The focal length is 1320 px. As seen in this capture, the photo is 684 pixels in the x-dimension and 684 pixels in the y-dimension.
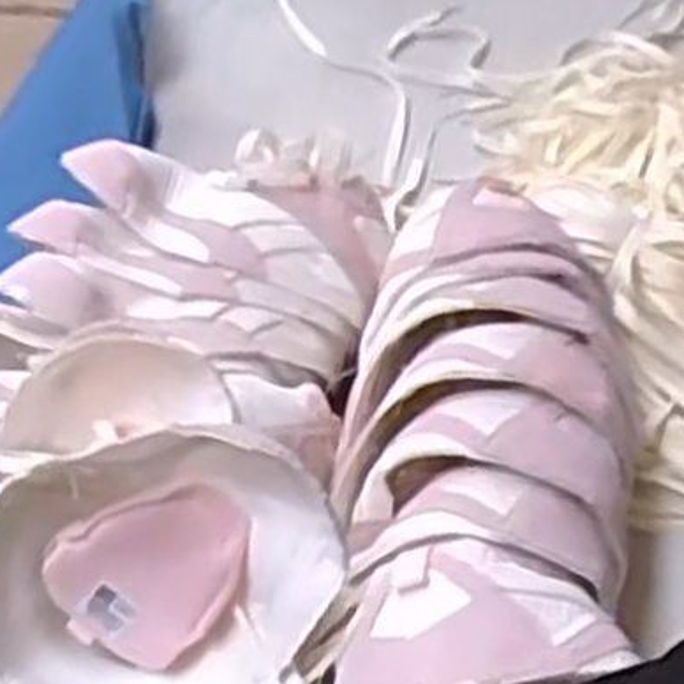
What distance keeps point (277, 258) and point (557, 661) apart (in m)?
0.34

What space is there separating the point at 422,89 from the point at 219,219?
31.0 centimetres

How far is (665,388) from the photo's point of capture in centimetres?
83.4

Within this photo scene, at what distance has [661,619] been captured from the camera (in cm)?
76.9

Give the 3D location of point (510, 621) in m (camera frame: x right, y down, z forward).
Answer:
(0.070, 0.115, 0.533)

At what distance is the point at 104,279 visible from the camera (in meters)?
0.74

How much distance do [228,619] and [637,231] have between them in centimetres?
38.6

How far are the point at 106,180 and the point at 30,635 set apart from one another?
10.53 inches

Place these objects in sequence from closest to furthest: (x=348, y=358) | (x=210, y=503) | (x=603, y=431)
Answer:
(x=210, y=503) < (x=603, y=431) < (x=348, y=358)

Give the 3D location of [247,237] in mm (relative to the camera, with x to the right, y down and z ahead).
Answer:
(-55, -59, 780)

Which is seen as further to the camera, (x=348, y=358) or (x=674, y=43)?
(x=674, y=43)

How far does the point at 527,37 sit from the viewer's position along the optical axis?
3.530 feet

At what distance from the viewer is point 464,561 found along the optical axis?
1.817 ft

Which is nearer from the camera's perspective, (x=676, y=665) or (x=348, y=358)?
(x=676, y=665)

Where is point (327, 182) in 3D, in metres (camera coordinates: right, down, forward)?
(-0.009, -0.092, 0.795)

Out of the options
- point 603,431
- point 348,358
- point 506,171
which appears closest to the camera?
point 603,431

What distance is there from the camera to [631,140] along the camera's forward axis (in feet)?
3.14

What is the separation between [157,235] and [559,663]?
14.70 inches

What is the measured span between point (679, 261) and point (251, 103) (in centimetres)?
35.4

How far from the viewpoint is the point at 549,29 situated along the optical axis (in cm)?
108.3

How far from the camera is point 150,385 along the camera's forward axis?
0.64 m

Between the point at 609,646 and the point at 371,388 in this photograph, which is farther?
the point at 371,388

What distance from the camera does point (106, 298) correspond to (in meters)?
0.74
